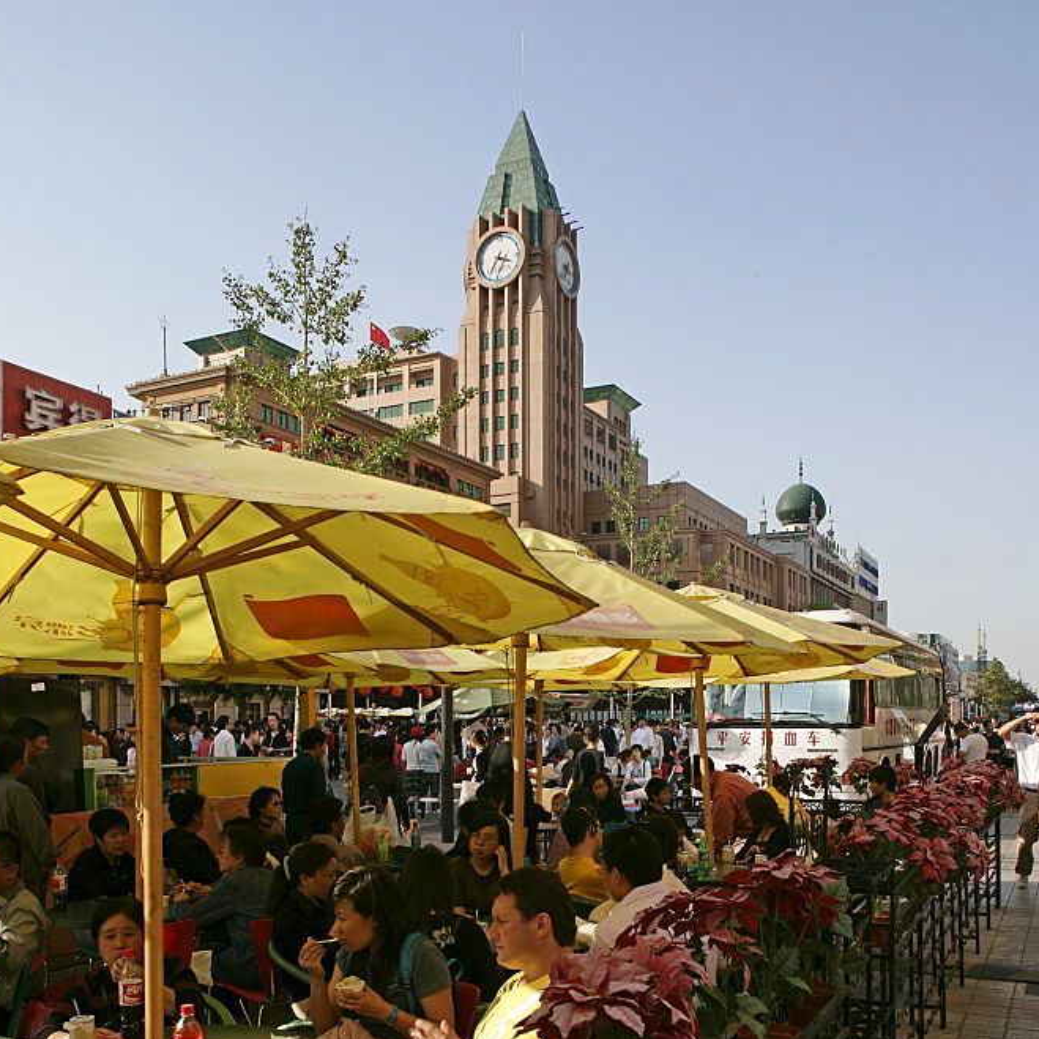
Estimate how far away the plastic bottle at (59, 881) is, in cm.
805.9
